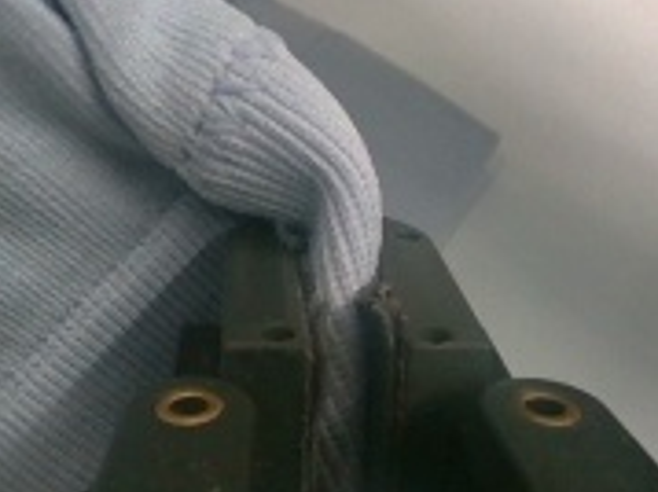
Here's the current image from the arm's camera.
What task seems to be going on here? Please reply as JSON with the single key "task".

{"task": "gripping or handling a piece of knitted fabric"}

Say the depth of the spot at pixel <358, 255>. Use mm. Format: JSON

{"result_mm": 99}

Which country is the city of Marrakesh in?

Marrakesh is in Morocco.

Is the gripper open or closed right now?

It is closed on the fabric, with the cloth pinched between its jaws.

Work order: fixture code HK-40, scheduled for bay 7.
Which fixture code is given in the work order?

The fixture code is HK-40.

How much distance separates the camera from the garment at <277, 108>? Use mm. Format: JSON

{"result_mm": 105}

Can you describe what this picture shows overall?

A pale blue, ribbed piece of knitted fabric with visible seams fills the left side and runs down between two dark gripper jaws. The jaws have holes in them, and two brass-coloured rings show near the bottom. Behind them is a plain, light grey surface with a flat bluish-grey shape on it.

